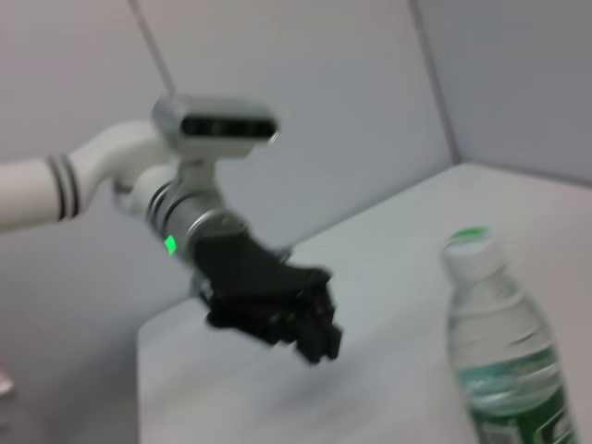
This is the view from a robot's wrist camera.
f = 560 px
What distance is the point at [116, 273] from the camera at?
83.4 centimeters
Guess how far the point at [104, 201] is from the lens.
80.3 centimeters
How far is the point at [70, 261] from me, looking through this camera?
80.8 centimeters
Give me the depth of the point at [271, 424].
52.2 centimeters
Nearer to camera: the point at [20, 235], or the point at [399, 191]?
the point at [20, 235]
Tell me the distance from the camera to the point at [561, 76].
67.2 centimeters
